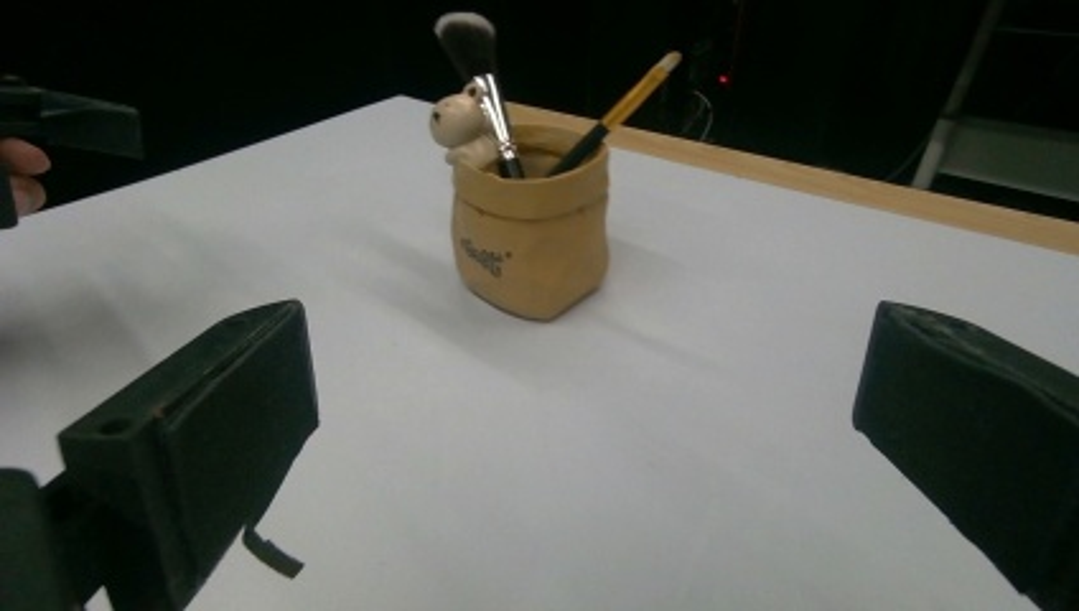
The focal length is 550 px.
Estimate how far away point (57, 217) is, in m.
0.40
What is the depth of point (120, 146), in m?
0.27
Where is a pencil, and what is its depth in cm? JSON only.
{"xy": [652, 80], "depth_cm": 24.3}
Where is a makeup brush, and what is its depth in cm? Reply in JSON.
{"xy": [461, 29], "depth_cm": 27.5}
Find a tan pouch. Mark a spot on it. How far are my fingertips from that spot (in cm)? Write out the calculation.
Where the fingertips would meet: at (581, 348), depth ~ 11.2 cm
Tan pouch: at (530, 222), depth ~ 24.7 cm
Forward = object depth - fingertip depth = 24.7 - 11.2 = 13.5 cm
Right of the fingertips ~ -1.2 cm
Down from the fingertips ~ -4.6 cm
Total distance = sqrt(forward**2 + right**2 + down**2) = sqrt(13.5**2 + (-1.2)**2 + (-4.6)**2) = 14.3 cm
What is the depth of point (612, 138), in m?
0.53
